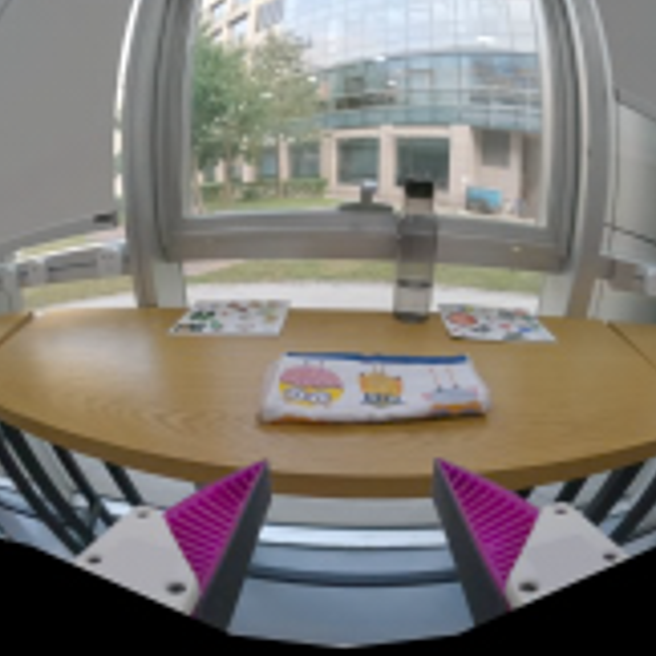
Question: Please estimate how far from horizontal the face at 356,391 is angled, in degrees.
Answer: 1

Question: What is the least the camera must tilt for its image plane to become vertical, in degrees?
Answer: 26

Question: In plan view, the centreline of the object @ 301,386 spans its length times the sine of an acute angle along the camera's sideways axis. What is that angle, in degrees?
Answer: 89

